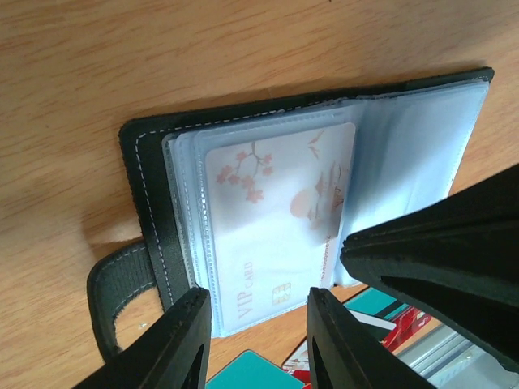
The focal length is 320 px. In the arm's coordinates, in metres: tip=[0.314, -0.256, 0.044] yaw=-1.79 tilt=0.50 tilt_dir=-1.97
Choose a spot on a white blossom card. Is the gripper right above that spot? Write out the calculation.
White blossom card: pixel (280, 203)
Going straight down, the gripper lands at: (228, 256)
Error right in the image ≈ 0.021 m
Error up in the image ≈ 0.018 m
Image right, in the arm's axes = (cos(yaw), sin(yaw)) = (cos(-1.79), sin(-1.79)) = (-0.217, -0.976)
Image up, in the arm's axes = (-sin(yaw), cos(yaw)) = (0.976, -0.217)
Move = error right × image right + error up × image up = 0.021 × (-0.217, -0.976) + 0.018 × (0.976, -0.217) = (0.013, -0.024) m
Target = tip + move = (0.314, -0.256) + (0.013, -0.024) = (0.327, -0.280) m
Distance to move = √(0.013² + (-0.024)²) = 0.027 m
Lined up (within 0.02 m)? 0.027 ≥ 0.02, so no
